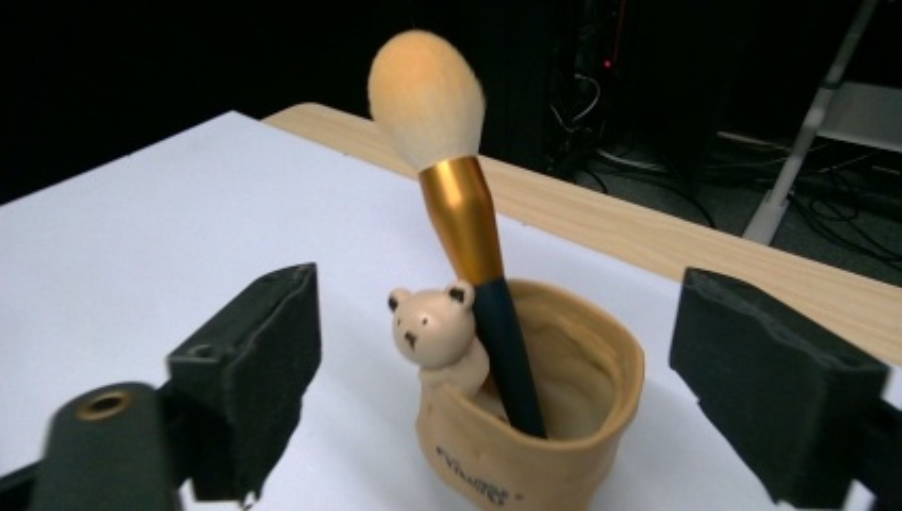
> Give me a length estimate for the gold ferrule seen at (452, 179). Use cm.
~4.5 centimetres
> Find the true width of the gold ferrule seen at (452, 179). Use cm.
~2.2 centimetres
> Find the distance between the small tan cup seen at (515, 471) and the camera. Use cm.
~15.0 centimetres
